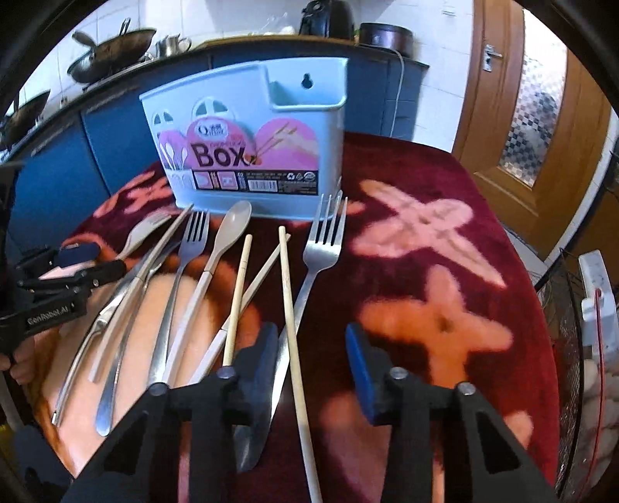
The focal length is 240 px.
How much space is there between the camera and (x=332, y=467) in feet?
0.266

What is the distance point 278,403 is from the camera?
4.10 inches

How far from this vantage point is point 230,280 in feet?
0.506

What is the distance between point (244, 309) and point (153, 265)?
0.092 meters

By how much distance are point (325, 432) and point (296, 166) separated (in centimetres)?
17.6

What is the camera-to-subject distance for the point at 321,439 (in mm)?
91

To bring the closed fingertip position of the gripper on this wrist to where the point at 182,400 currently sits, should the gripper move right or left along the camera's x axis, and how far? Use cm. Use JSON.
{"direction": "left", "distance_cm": 4.6}

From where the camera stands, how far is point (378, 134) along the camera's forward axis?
1.069m

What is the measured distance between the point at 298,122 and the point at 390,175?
0.168 metres

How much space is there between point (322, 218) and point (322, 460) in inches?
6.97

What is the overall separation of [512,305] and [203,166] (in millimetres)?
287

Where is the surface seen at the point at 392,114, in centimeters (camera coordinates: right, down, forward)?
(44.4, -83.0, 103.0)

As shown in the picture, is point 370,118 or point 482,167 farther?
point 482,167

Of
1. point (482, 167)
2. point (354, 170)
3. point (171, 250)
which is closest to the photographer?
point (171, 250)

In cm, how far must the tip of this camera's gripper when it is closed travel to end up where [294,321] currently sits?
1.3

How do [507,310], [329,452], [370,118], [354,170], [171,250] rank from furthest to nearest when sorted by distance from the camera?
[370,118] > [354,170] > [171,250] > [507,310] > [329,452]

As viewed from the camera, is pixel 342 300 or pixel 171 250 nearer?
pixel 342 300

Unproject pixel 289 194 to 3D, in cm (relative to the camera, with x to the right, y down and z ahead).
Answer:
(-1.7, -6.3, 19.3)

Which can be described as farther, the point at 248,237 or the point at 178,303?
the point at 248,237

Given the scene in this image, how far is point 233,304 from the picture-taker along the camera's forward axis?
0.437ft

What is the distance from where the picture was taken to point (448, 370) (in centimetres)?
10.9

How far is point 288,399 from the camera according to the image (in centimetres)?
10.6

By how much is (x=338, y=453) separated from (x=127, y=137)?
730mm

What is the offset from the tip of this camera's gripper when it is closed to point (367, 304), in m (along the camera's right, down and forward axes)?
(0.034, -0.015, 0.012)

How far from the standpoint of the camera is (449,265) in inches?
6.50

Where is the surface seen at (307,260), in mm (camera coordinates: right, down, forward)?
(-2, -6, 167)

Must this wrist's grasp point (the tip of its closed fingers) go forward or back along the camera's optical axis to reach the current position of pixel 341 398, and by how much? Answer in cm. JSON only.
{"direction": "back", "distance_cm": 2.4}
